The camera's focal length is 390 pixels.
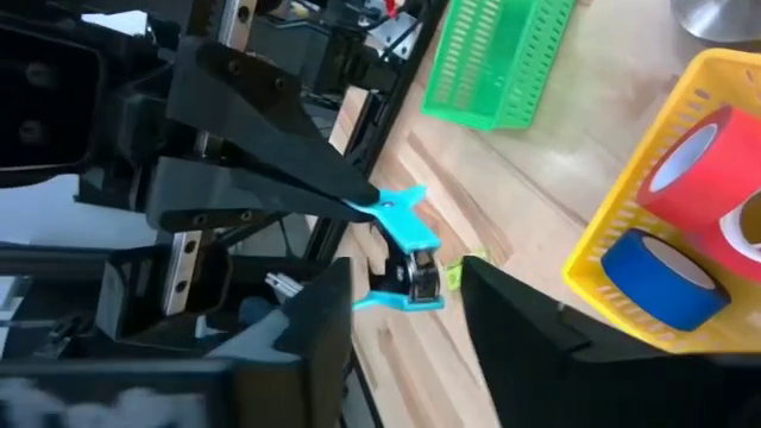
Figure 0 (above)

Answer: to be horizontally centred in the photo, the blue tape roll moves left.
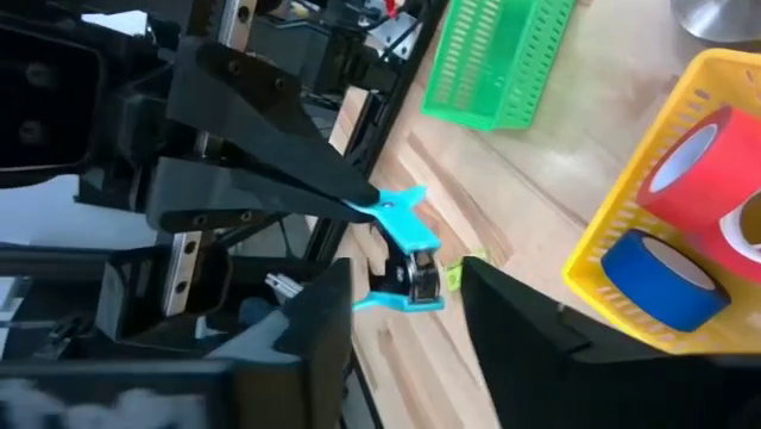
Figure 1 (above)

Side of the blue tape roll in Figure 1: right.
